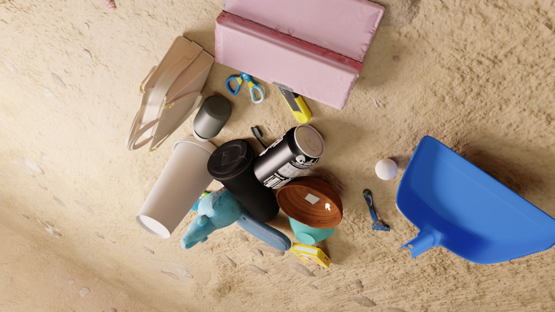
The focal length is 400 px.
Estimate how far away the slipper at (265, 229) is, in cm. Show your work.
Opposite edges: (239, 217), (290, 248)
True size across the view ≈ 15.9 cm
Size in pixels = sqrt((290 - 239)^2 + (248 - 217)^2) = 60 px
Distance from the camera = focal length * true size / size in pixels = 400 * 15.9 / 60 = 106.0 cm
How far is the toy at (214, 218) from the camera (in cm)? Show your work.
Opposite edges: (180, 241), (240, 204)
True size across the view ≈ 17.2 cm
Size in pixels = sqrt((240 - 180)^2 + (241 - 204)^2) = 70 px
Distance from the camera = focal length * true size / size in pixels = 400 * 17.2 / 70 = 98.3 cm
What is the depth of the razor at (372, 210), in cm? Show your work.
Opposite edges: (364, 189), (386, 231)
True size across the view ≈ 10.4 cm
Size in pixels = sqrt((386 - 364)^2 + (231 - 189)^2) = 47 px
Distance from the camera = focal length * true size / size in pixels = 400 * 10.4 / 47 = 88.5 cm
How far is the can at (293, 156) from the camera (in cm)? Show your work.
Opposite edges: (259, 181), (319, 133)
True size across the view ≈ 15.2 cm
Size in pixels = sqrt((319 - 259)^2 + (181 - 133)^2) = 77 px
Distance from the camera = focal length * true size / size in pixels = 400 * 15.2 / 77 = 79.0 cm
